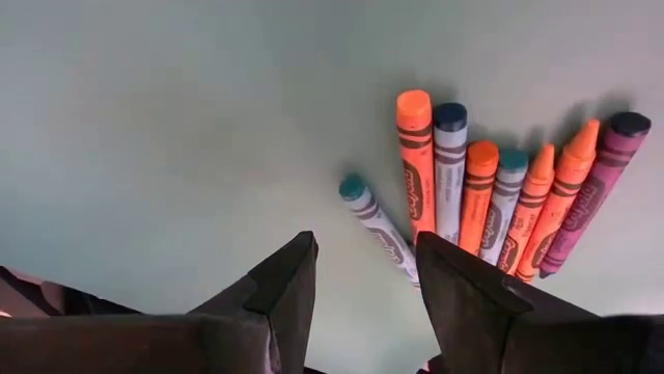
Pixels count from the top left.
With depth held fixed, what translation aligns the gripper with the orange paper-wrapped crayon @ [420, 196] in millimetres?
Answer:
Right: 22 mm and up: 10 mm
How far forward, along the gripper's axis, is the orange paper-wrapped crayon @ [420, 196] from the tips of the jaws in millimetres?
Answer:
20 mm
